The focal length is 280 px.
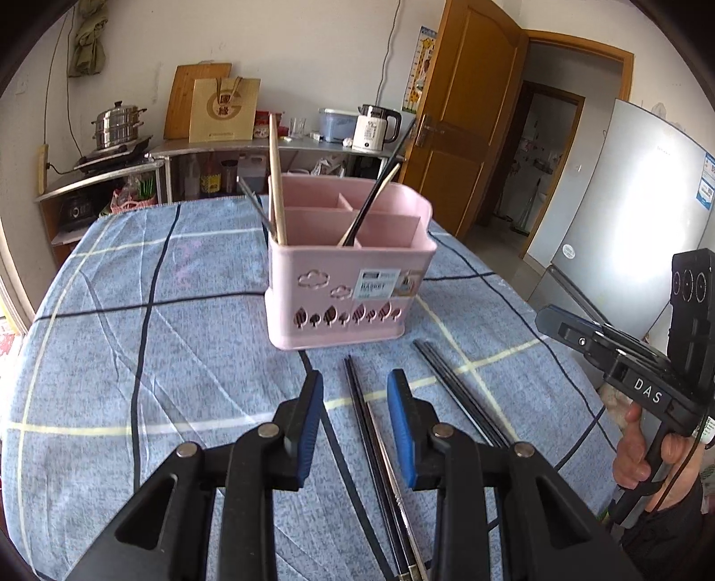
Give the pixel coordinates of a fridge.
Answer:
(626, 214)

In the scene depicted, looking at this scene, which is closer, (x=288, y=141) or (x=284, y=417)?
(x=284, y=417)

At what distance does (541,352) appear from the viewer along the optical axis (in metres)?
0.319

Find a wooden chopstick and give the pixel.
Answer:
(276, 187)

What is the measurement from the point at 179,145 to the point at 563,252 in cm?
163.0

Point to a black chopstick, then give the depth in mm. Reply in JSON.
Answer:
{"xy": [366, 207], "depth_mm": 226}

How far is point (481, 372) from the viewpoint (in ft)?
0.910

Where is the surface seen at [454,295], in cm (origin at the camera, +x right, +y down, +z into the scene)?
(14.6, -1.7, 38.1)

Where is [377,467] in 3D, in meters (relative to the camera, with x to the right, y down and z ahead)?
(0.018, 0.123, 0.185)

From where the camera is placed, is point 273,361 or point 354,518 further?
point 273,361

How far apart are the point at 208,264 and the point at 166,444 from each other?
23.8 cm

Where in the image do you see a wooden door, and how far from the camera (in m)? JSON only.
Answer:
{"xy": [464, 125], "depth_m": 1.220}

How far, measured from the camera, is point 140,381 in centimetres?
18.5

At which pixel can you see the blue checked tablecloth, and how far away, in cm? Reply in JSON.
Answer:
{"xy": [133, 313], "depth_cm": 23.7}

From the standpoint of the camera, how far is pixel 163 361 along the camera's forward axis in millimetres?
208

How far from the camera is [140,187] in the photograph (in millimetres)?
837

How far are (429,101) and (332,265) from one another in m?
1.341

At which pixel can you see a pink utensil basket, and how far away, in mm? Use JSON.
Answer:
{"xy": [349, 286], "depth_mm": 233}

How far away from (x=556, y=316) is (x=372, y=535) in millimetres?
198

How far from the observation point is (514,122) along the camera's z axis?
85.56 inches

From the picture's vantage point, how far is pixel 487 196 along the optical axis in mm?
2721

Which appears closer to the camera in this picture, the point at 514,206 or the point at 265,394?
the point at 265,394

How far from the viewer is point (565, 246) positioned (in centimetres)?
78.3
